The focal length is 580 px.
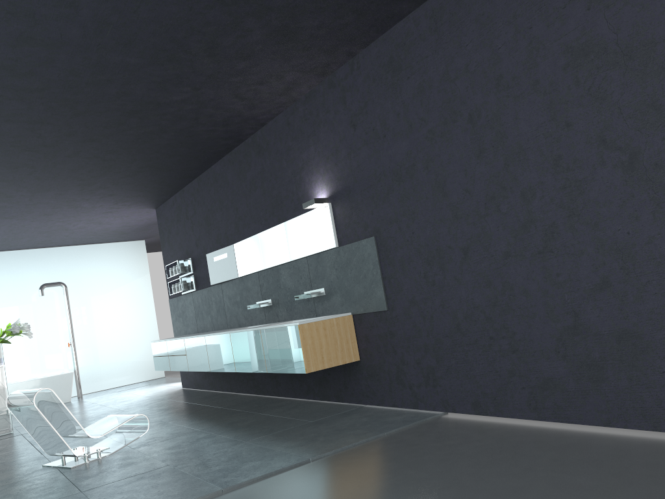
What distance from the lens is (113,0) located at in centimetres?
440

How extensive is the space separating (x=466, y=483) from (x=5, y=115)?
583 centimetres

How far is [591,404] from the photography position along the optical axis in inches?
169

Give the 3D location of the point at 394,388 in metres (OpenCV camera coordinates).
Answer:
(0.67, 1.35, 6.18)

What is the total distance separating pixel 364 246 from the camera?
6.33 metres

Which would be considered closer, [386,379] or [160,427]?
[386,379]

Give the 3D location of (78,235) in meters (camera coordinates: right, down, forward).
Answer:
(-6.00, -0.63, 13.59)

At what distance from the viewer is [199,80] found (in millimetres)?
6112

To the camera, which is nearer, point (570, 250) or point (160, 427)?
point (570, 250)

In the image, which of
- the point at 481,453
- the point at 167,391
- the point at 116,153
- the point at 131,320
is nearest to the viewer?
the point at 481,453

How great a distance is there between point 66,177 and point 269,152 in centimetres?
332

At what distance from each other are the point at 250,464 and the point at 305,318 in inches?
112

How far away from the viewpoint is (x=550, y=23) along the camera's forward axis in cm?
425

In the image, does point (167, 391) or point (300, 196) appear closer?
point (300, 196)

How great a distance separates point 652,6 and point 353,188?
3.40m

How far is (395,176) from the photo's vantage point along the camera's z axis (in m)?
5.83

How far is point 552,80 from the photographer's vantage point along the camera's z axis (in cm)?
428

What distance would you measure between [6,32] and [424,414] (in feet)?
16.2

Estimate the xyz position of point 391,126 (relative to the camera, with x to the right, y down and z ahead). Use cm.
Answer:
(59, -137, 580)

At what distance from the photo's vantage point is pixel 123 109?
6535 millimetres

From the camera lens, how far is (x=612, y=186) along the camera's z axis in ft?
13.1

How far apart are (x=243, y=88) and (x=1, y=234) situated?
27.0 feet

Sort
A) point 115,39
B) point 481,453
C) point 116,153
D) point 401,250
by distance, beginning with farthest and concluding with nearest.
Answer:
point 116,153
point 401,250
point 115,39
point 481,453
